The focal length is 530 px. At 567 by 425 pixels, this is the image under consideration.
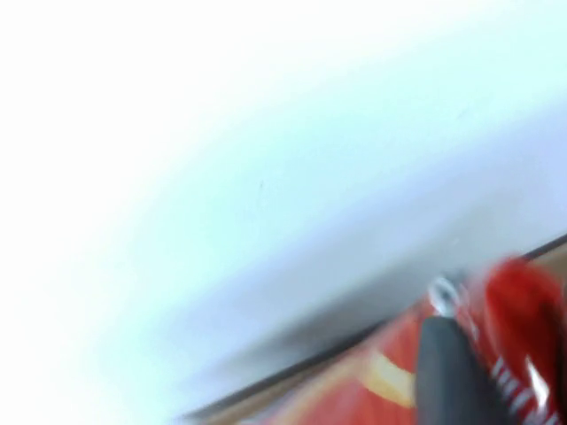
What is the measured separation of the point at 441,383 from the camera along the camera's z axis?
0.08 metres

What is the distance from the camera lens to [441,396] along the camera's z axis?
79 millimetres

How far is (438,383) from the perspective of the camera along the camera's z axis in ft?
0.27

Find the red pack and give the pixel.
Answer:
[523, 291]

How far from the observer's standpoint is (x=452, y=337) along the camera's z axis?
9.8 cm

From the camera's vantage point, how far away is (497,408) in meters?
0.08
